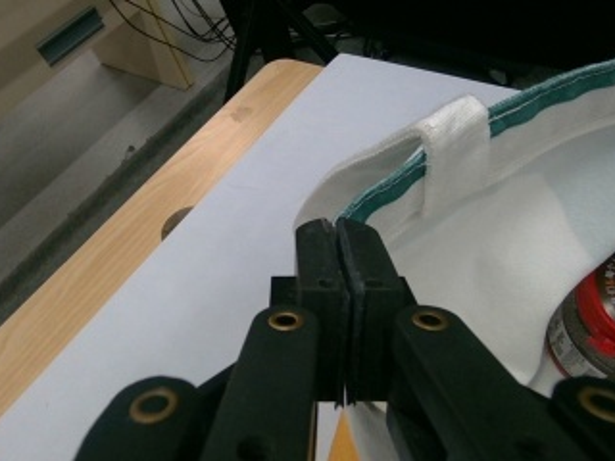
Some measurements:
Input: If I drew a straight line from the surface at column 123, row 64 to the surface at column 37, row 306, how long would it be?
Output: about 1.574 meters
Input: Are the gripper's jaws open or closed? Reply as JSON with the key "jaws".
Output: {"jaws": "closed"}
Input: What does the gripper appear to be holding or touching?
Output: It appears to be gripping the edge of a white fabric item with green trim.
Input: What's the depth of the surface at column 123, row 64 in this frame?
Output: about 1.656 meters
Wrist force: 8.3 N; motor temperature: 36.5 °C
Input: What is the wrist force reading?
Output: 8.3 N
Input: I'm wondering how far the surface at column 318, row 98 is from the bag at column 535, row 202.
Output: about 0.274 meters
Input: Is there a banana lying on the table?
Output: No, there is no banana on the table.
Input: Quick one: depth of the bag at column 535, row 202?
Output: about 0.187 meters
